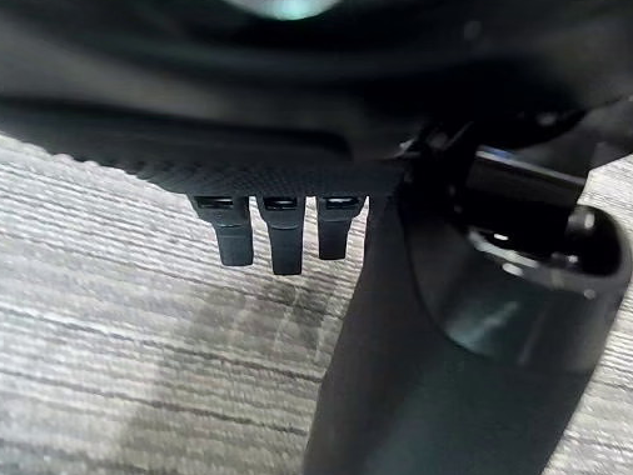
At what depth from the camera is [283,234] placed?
14.7 centimetres

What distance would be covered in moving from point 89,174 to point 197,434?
0.533ft

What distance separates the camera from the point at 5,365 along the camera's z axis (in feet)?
0.56

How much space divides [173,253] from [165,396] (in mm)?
77

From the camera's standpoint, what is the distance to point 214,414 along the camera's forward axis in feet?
0.58

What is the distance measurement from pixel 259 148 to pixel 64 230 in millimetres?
195

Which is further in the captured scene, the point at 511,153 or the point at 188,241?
the point at 188,241

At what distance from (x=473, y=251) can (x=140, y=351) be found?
0.18m

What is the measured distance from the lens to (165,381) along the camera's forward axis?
0.593 feet

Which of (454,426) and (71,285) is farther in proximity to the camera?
(71,285)

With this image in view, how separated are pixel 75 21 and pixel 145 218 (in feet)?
0.64

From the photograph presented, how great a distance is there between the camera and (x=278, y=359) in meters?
0.20

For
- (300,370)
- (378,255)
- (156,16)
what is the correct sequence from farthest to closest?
1. (300,370)
2. (378,255)
3. (156,16)

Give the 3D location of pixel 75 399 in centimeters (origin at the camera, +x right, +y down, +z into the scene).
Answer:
(-10.3, 6.9, 17.0)

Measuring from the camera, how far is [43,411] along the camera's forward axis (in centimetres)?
16.5

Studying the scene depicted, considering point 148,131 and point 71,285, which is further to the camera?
point 71,285

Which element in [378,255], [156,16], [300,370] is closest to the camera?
[156,16]

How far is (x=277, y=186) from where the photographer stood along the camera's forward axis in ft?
0.28

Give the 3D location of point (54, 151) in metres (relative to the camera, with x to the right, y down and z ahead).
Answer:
(-0.042, -0.014, 0.064)

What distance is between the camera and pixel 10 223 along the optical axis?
0.685ft

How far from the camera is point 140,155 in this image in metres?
0.07

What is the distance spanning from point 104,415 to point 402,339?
0.531ft

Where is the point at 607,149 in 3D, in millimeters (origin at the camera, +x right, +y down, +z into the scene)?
(55, -17, 68)
